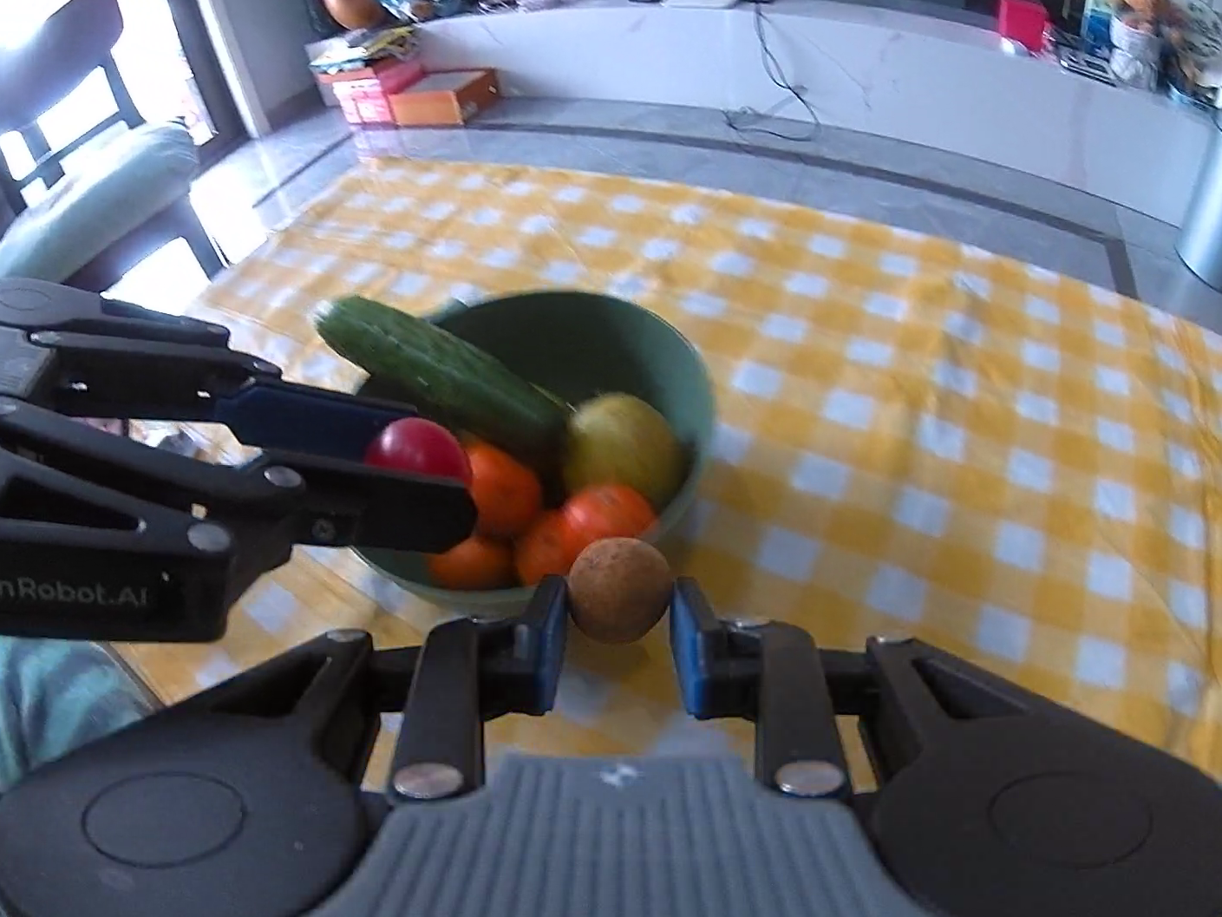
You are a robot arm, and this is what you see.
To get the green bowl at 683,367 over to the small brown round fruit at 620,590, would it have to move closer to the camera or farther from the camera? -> closer
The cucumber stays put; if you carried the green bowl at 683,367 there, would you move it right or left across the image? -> left
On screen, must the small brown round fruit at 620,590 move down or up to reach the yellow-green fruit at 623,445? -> up
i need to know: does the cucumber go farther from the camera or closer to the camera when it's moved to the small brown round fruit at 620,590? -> closer
